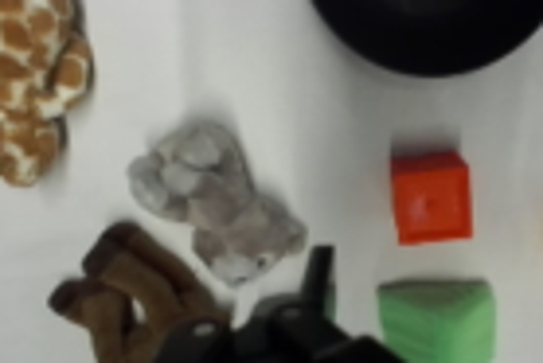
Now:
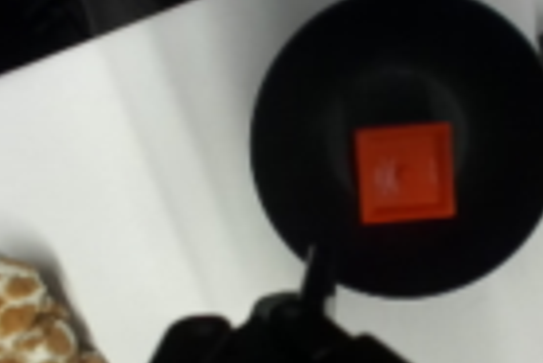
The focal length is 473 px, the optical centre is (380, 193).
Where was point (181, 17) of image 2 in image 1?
out of view
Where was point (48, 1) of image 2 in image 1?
out of view
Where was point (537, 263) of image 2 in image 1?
[500, 114]
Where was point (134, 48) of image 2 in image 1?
out of view
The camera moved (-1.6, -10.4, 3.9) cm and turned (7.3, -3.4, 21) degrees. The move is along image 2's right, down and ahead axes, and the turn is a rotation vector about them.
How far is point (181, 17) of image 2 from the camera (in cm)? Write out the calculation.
Same point in image 1: out of view, so can't triangulate
Estimated depth ~ 31.2 cm
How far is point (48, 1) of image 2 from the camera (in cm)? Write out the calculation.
Same point in image 1: out of view, so can't triangulate
Estimated depth ~ 103.2 cm
